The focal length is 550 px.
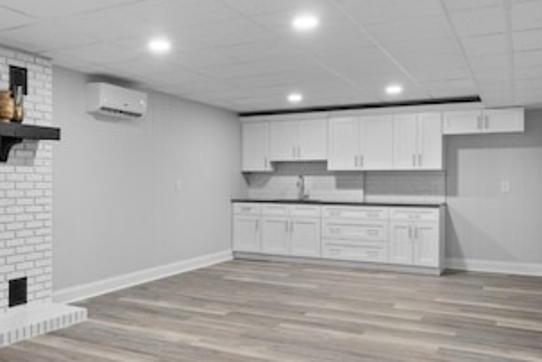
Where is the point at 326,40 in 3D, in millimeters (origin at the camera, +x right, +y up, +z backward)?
(409, 1096, -4387)

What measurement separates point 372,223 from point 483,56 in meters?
3.55

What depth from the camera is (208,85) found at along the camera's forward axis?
20.6 feet

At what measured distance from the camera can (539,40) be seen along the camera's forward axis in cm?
426

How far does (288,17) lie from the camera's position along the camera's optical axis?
147 inches

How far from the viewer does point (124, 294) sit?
5.78m

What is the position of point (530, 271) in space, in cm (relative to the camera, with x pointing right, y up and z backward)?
(338, -120, -788)

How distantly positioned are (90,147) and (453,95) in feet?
14.9

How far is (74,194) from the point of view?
5389 mm

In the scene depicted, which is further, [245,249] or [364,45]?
[245,249]

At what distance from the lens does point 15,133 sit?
4.20 m

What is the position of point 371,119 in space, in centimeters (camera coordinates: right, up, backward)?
(142, 91, -835)

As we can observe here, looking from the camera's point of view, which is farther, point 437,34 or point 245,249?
point 245,249

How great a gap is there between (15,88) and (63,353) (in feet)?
7.17

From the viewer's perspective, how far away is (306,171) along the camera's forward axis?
9.08 meters

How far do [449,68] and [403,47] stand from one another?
107 centimetres

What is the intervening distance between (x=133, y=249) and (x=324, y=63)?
3043mm

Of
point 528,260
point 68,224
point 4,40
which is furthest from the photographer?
point 528,260

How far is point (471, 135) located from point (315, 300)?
380cm

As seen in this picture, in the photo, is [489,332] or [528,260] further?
[528,260]

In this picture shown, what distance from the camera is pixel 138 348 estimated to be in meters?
4.02

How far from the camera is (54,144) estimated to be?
507cm

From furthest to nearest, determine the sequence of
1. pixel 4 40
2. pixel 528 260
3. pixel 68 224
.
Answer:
pixel 528 260 → pixel 68 224 → pixel 4 40
